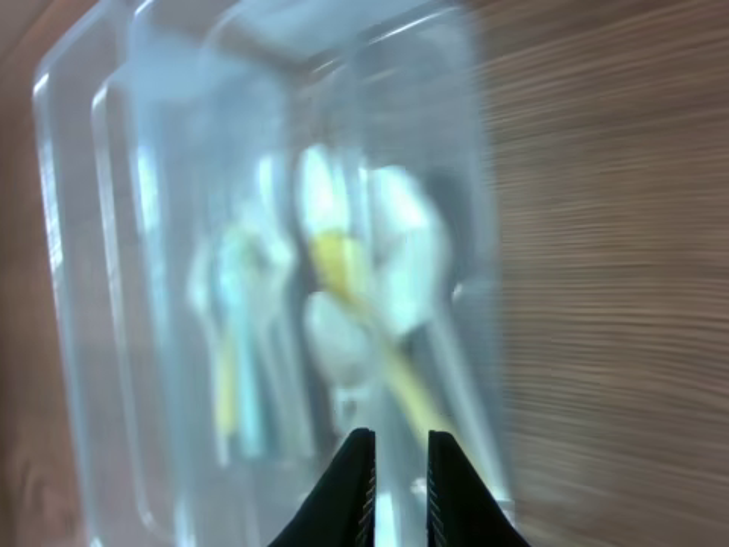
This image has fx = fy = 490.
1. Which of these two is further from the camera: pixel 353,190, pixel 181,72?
pixel 181,72
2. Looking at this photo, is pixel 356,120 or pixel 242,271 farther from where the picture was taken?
pixel 242,271
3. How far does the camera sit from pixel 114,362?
521 millimeters
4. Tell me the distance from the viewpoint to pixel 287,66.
308 millimeters
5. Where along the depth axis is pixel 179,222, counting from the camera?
411 millimeters
